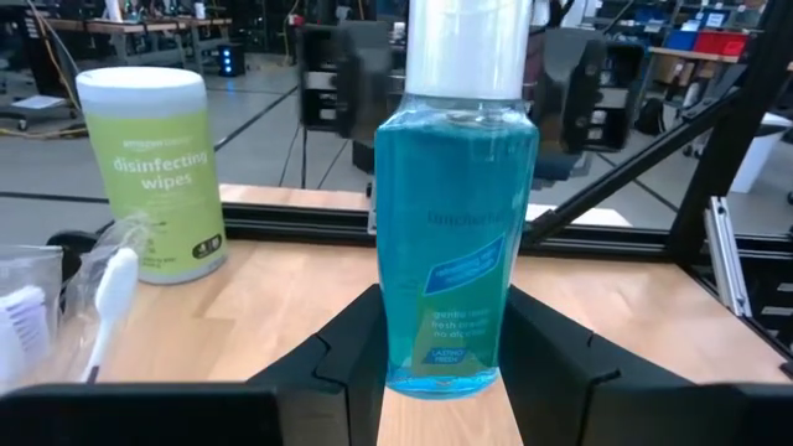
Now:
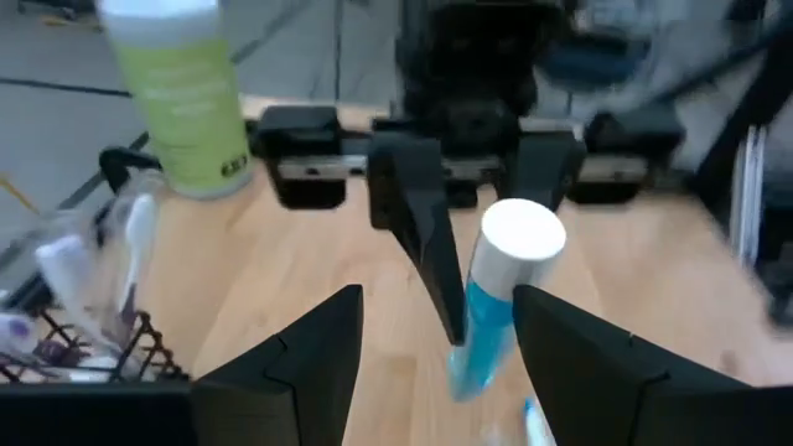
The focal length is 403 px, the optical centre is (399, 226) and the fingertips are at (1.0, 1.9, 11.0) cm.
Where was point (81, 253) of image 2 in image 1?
[39, 311]
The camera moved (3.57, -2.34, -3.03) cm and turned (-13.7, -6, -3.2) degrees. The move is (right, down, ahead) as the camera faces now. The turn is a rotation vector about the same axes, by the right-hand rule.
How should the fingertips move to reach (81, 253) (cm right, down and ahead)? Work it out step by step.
In image 1: (39, 311)
Lens distortion: small
Without the rotation = (39, 311) rotated by (13.7, 6, 3.2) degrees = (112, 193)
Shift in y = 193 - 253 = -60 px
Pixels from centre = 193 - 226 = -33 px
Depth = (focal length * move down - pixels from centre * move ahead) / shift = (403 * (-2.34) - (-33) * (-3.03)) / (-60) = (-943.02 - 99.99) / (-60) = -1043.01 / (-60) = 17.4 cm
Right of the camera: about -14.0 cm
Down from the camera: about 1.2 cm
Offset = (right, down, depth) - fingertips = (-14.0, 1.2, 17.4) - (1.0, 1.9, 11.0) = (-15.0, -0.7, 6.4) cm
Between the fingers? no
